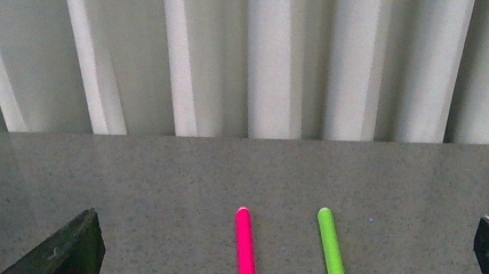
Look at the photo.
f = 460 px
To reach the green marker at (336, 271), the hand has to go right.
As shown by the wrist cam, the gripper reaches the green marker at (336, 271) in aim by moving down.
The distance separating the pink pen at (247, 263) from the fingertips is 14 in.
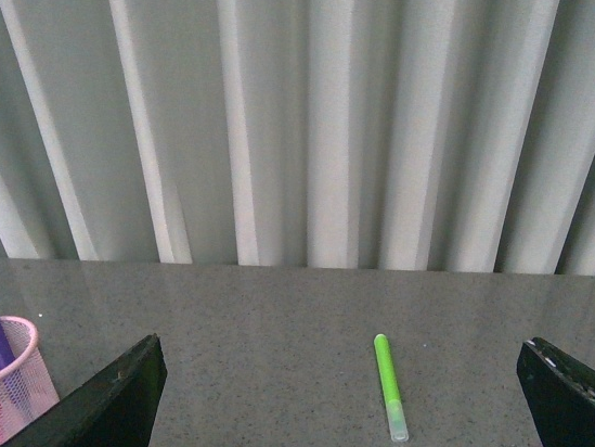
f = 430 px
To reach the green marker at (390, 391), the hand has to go right.
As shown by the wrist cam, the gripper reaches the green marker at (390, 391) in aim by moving down.
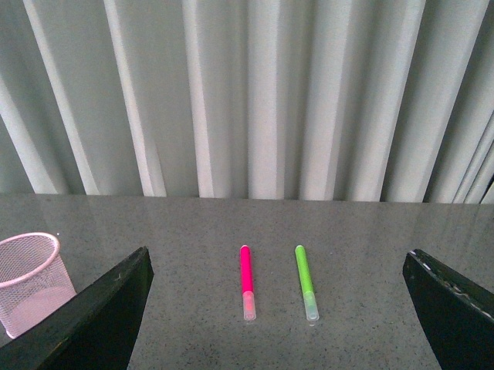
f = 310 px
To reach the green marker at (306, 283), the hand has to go right.
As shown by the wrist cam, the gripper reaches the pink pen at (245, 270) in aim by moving down.
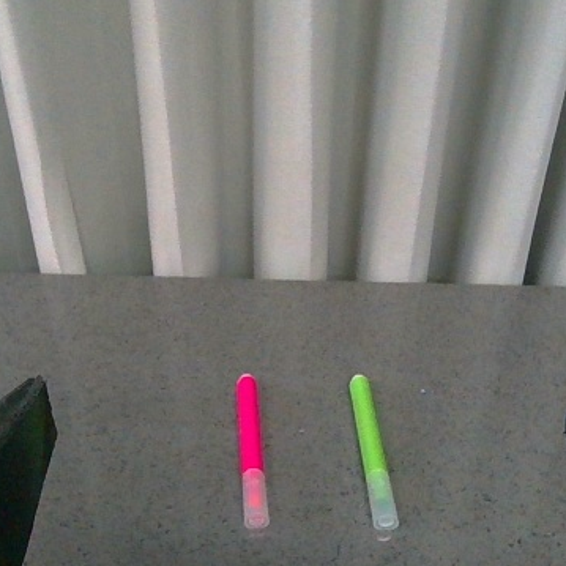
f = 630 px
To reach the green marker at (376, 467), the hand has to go right.
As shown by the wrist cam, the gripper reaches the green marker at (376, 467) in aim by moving down.
